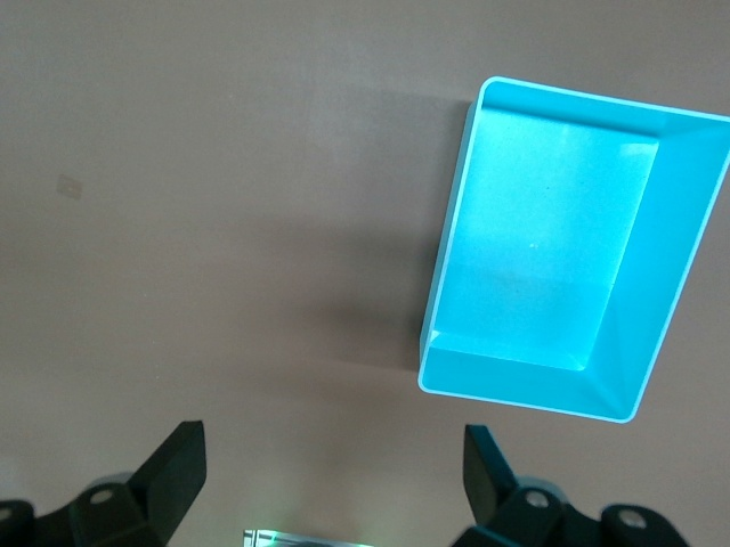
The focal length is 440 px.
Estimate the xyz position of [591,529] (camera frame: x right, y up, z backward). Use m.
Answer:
(0.051, -0.058, -0.100)

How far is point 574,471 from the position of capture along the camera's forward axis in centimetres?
61.0

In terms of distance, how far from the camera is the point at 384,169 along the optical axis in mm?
512

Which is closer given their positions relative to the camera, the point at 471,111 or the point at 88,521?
the point at 88,521

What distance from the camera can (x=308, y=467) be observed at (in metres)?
0.620

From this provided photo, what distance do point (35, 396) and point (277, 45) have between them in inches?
22.21

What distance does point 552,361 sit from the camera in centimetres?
57.0

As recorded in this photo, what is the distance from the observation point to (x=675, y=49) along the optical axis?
471 millimetres

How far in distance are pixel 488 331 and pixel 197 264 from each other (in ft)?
1.231

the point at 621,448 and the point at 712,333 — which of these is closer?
the point at 712,333

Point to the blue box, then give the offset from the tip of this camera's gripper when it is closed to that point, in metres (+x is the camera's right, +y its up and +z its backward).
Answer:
(674, 261), offset (0.325, 0.074, -0.284)

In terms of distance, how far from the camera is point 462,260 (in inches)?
21.27

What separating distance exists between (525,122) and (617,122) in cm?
9.5

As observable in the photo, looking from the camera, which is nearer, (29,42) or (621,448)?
(29,42)

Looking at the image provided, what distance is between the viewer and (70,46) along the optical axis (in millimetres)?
485

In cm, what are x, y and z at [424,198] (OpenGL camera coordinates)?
(6.7, 9.0, -51.9)

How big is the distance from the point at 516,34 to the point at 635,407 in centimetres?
42.2

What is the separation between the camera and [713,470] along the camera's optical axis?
1.978 feet
